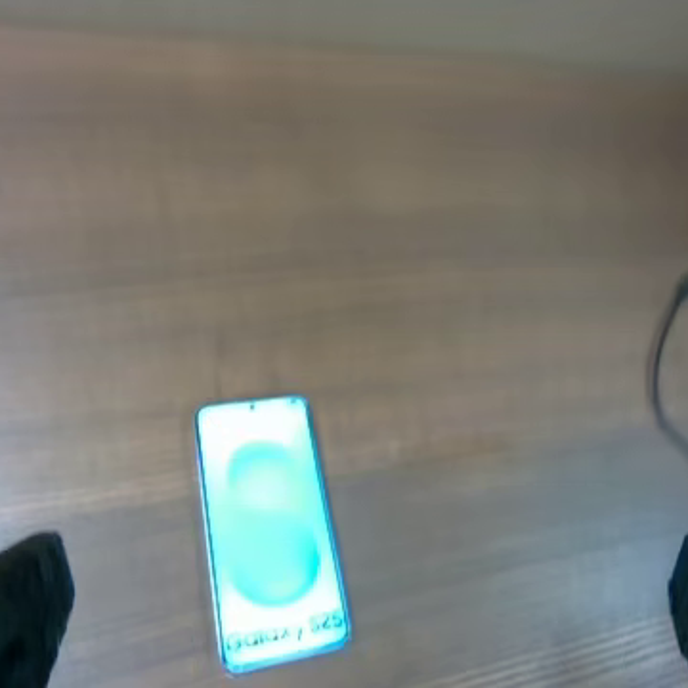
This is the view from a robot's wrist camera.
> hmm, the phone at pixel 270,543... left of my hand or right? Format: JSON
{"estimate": "left"}
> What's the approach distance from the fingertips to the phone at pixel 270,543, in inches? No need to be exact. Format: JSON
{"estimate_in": 8}
